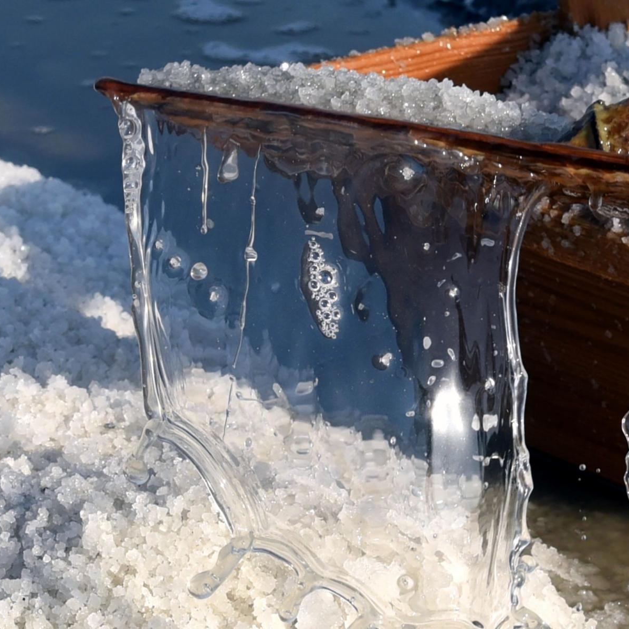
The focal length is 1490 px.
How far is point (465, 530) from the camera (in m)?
1.015
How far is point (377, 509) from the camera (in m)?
1.031
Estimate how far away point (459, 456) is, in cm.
100.1
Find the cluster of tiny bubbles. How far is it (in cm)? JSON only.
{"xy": [322, 289], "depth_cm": 100.2}
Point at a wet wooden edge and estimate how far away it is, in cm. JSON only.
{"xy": [488, 149], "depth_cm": 90.7}
